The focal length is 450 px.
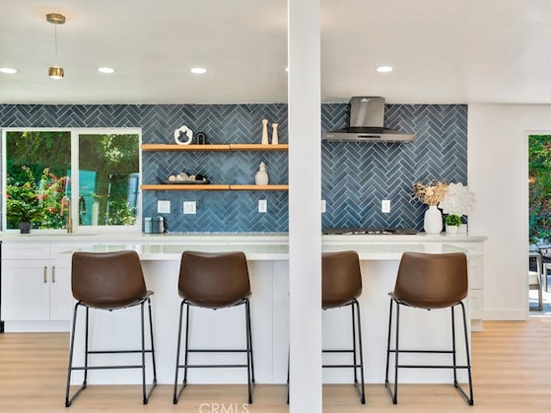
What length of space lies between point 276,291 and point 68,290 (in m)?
2.55

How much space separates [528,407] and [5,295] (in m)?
4.57

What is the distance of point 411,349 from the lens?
306cm

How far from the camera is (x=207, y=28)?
2851mm

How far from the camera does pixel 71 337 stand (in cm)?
299

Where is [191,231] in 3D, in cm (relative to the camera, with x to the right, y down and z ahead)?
(-95, 28, 517)

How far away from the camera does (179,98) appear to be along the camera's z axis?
4.86m

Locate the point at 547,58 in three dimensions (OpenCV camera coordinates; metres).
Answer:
(2.05, -1.12, 3.38)

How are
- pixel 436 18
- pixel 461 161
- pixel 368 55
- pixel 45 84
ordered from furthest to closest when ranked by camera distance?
pixel 461 161 → pixel 45 84 → pixel 368 55 → pixel 436 18

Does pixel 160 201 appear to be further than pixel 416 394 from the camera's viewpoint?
Yes

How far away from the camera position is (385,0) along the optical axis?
2423mm

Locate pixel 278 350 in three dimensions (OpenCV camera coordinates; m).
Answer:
(0.02, 0.97, 3.04)

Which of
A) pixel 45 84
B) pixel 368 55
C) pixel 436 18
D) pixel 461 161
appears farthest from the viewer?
pixel 461 161

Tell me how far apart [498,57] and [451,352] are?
2173mm

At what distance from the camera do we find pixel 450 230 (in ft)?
15.7

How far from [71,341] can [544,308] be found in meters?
4.85

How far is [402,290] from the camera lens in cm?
275

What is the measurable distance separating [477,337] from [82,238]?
12.9 ft

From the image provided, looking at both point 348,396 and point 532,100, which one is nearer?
point 348,396

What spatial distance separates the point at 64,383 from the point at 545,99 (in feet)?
16.8

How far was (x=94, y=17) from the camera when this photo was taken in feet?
8.84

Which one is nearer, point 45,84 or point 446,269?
point 446,269

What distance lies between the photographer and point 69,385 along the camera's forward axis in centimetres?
285
